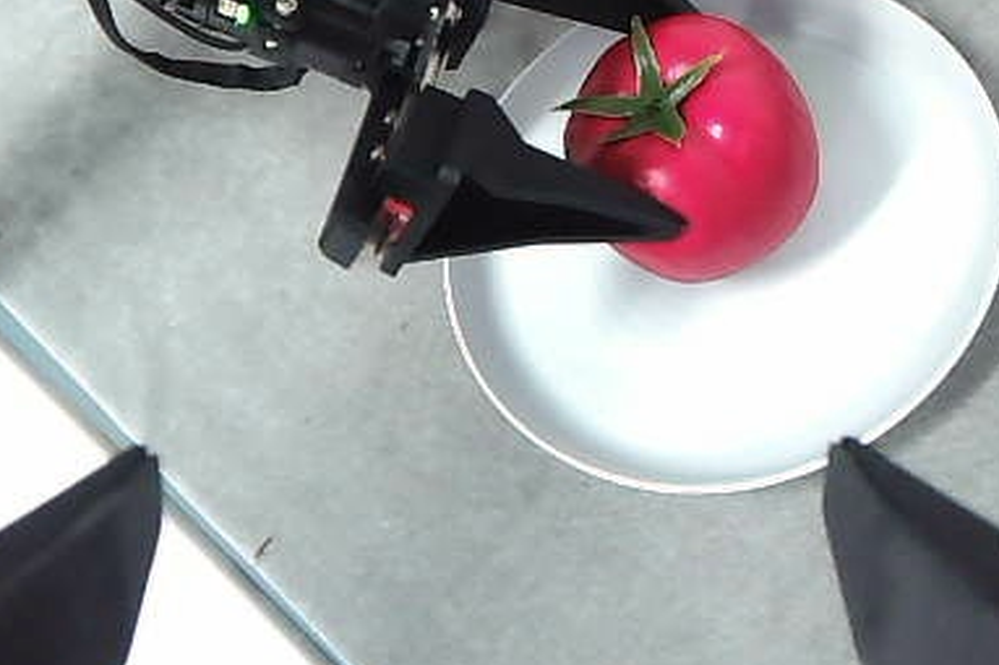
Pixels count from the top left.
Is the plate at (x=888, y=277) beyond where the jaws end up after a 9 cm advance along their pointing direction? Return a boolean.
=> true
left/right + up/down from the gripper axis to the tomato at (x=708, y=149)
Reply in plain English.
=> You'd move 6.0 cm right and 3.4 cm down.
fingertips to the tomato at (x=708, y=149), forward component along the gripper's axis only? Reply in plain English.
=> I'd say 20.6 cm.
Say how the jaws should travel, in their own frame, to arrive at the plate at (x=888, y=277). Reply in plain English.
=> You'd move 12.1 cm right, 8.2 cm down and 22.4 cm forward.
